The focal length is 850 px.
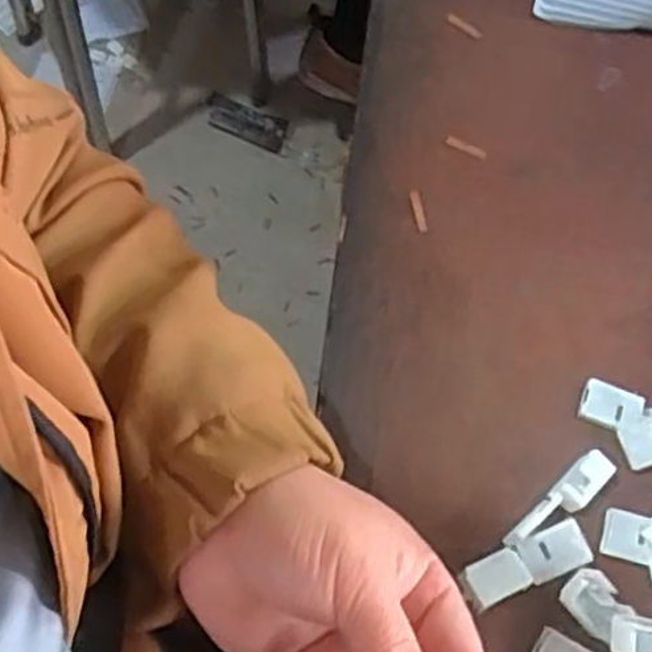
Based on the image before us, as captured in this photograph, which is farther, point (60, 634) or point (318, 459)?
point (318, 459)

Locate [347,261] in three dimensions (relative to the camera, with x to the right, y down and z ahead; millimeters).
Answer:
(10, -30, 412)

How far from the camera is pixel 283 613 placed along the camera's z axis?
28.3 centimetres

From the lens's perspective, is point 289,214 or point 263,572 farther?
point 289,214

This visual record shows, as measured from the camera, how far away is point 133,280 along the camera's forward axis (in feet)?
1.110

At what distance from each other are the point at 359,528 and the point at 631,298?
21.2 cm

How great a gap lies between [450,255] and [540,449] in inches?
4.09

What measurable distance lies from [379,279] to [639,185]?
0.149 metres

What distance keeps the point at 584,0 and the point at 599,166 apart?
101 mm

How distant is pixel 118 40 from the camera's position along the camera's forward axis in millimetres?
1423

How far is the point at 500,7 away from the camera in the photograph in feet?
1.592

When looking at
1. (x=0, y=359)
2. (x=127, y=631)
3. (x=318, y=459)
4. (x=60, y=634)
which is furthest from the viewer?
(x=127, y=631)

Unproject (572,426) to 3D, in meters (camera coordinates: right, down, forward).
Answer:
(0.111, 0.046, 0.390)

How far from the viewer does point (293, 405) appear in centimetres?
32.0

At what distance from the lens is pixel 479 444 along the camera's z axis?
0.384 metres

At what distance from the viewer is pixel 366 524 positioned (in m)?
0.285

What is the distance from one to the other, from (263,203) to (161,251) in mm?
953

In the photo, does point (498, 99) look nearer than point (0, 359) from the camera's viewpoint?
No

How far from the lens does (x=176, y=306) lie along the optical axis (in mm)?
322

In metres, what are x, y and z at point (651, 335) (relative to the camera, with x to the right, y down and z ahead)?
(0.154, 0.005, 0.414)

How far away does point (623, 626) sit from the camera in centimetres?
33.7

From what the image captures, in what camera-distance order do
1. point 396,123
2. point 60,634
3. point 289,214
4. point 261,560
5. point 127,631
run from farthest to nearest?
point 289,214 > point 396,123 > point 127,631 > point 261,560 > point 60,634

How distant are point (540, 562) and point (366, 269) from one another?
6.06 inches
